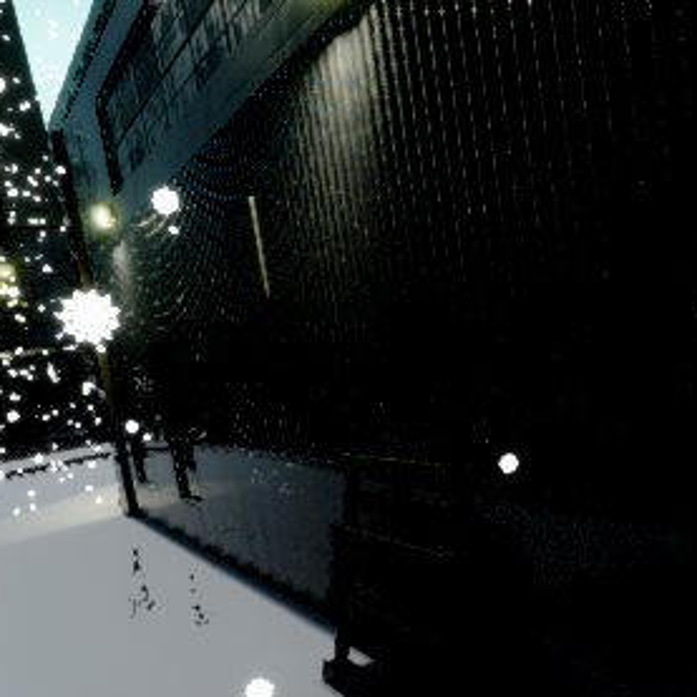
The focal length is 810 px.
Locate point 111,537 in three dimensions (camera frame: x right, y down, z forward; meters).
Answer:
(-4.17, 3.56, 15.60)

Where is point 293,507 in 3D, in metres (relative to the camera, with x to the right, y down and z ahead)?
(-0.54, 1.77, 8.93)

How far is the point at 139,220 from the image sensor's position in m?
13.1

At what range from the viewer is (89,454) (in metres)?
36.8

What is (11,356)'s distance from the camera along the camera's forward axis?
45859 mm

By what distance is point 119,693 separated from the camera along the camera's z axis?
7.52m

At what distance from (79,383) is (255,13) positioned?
52.4 metres

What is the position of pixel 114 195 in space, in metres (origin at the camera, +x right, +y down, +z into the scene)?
(-3.59, -2.36, 14.48)

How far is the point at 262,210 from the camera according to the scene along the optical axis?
330 inches

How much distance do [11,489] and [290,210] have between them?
25.4m

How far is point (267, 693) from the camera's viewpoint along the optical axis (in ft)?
14.1

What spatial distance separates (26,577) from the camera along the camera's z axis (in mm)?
13354

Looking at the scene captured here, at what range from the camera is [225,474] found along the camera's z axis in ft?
36.7

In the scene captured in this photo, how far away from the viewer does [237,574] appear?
1112 centimetres
